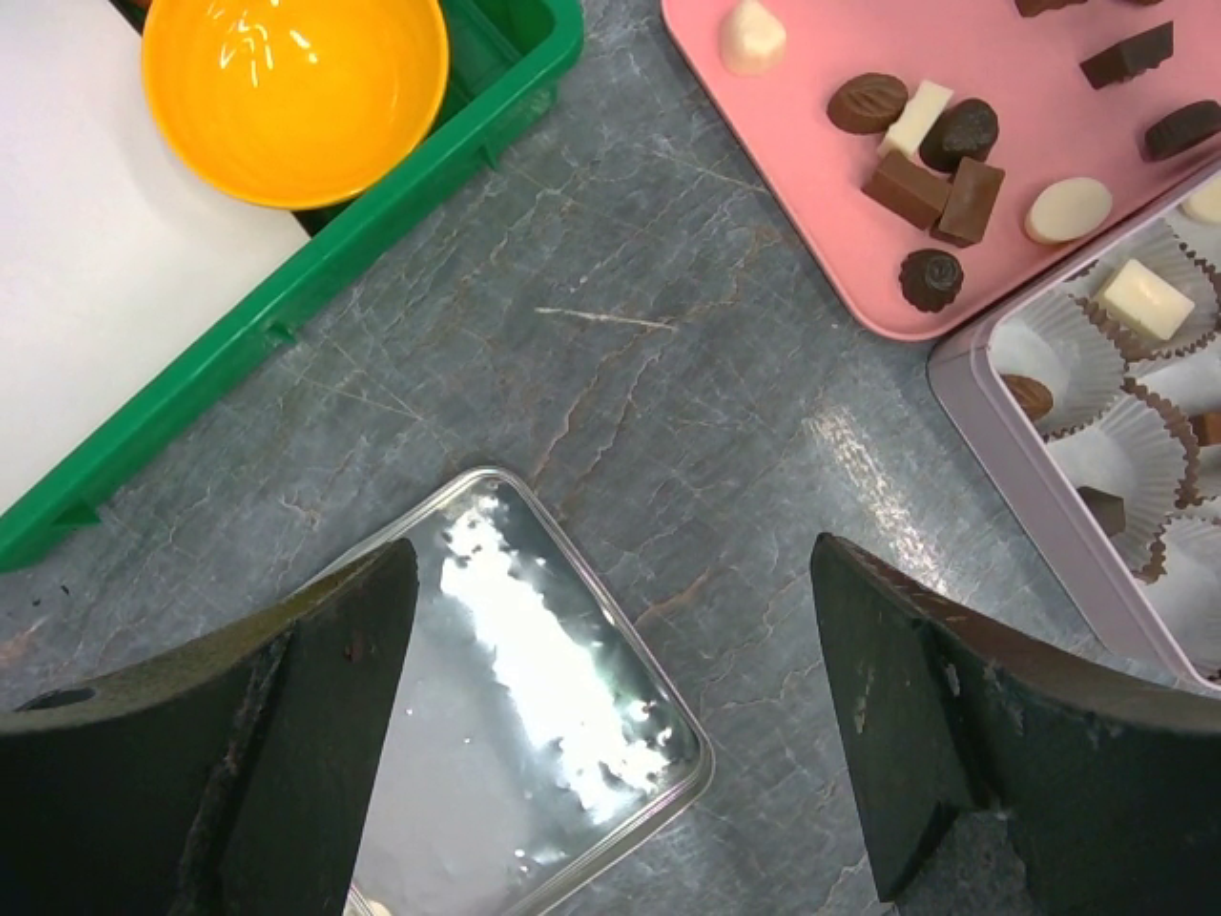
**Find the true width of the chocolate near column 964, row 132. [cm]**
2.8 cm.

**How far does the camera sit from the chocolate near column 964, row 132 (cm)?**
34.0 cm.

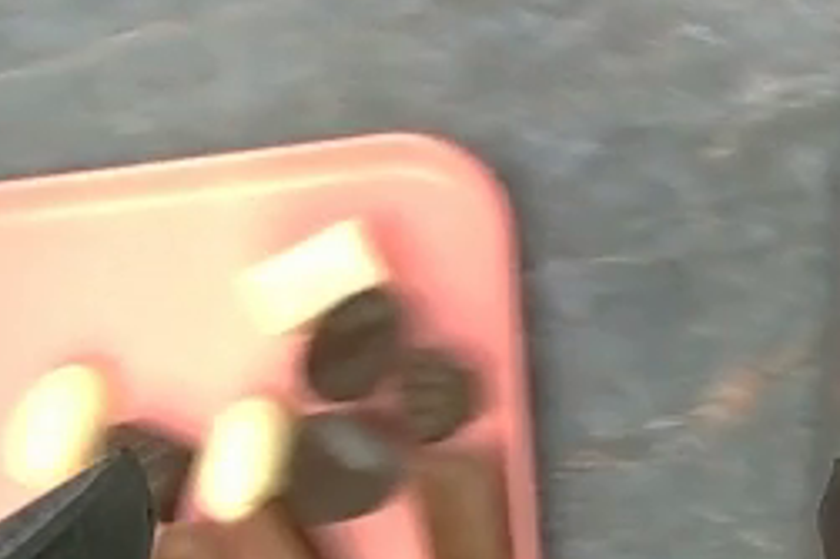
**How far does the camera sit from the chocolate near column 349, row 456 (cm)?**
36.3 cm.

